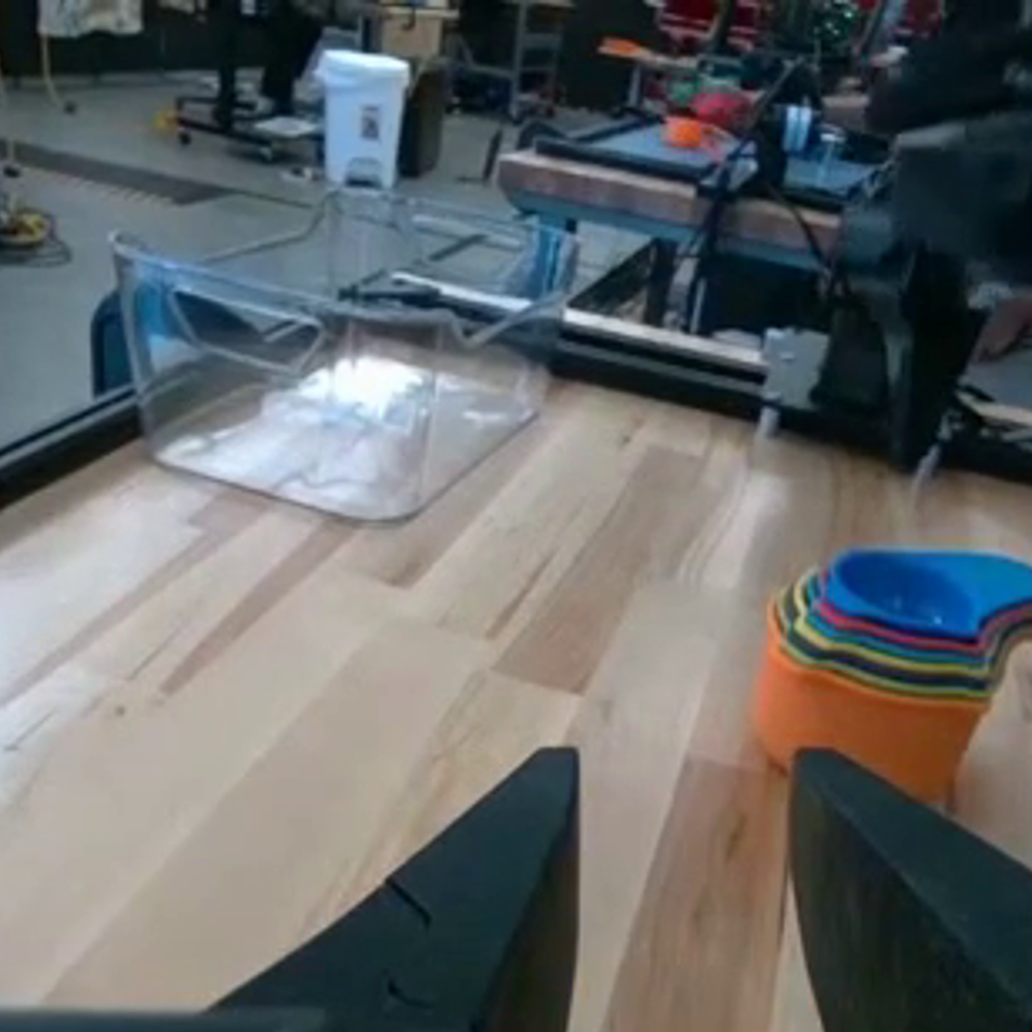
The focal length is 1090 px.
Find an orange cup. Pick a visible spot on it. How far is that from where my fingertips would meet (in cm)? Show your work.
Where the fingertips would meet: at (700, 802), depth: about 11.0 cm
Orange cup: at (903, 735), depth: about 36.8 cm
Ahead = object depth - fingertip depth = 36.8 - 11.0 = 25.8 cm
Right of the fingertips: about 9.3 cm
Down from the fingertips: about 2.3 cm
Straight-line distance = sqrt(ahead^2 + right^2 + down^2) = sqrt(25.8^2 + 9.3^2 + 2.3^2) = 27.5 cm
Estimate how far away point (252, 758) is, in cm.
36.2
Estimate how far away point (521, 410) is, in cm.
67.6
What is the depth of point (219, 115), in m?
4.966
